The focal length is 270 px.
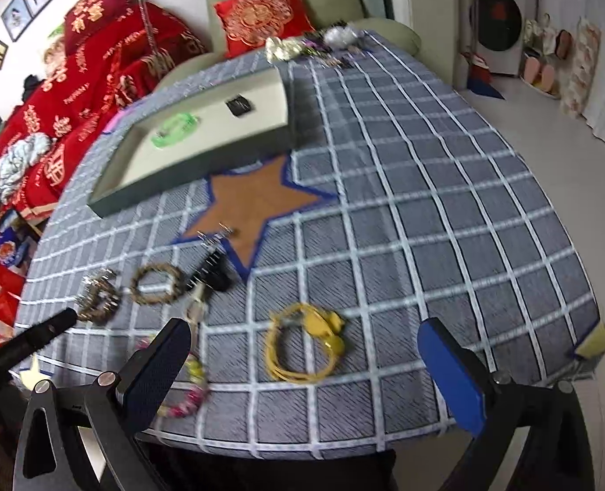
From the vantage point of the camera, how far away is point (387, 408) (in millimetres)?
133

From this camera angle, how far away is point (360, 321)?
16.8 centimetres

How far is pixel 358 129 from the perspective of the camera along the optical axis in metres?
0.272

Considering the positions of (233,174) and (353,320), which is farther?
(233,174)

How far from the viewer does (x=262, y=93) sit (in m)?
0.375

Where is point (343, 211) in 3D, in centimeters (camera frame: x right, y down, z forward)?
(3.3, -2.8, 21.6)

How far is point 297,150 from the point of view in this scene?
27.3cm

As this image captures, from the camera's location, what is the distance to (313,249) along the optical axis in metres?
0.204

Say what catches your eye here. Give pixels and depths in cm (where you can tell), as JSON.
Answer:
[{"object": "tray", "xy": [205, 173], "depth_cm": 27.9}, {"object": "red cushion", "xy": [262, 15], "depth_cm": 84.3}, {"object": "yellow cord", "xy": [304, 342]}, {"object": "brown coil bracelet", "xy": [98, 298]}, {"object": "black hair clip", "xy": [239, 104], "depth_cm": 35.2}, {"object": "green bangle", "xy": [176, 129]}]

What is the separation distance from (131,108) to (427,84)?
72.8 centimetres

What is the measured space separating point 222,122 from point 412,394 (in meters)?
0.384

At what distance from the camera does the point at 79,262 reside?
10.65 inches

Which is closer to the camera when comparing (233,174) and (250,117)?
(233,174)

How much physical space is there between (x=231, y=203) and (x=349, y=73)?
0.295 m

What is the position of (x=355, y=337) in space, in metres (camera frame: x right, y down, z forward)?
(0.034, 0.059, 0.164)

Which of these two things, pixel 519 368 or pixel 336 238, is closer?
pixel 519 368

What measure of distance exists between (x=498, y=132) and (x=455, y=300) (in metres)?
0.218

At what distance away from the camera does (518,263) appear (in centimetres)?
15.7
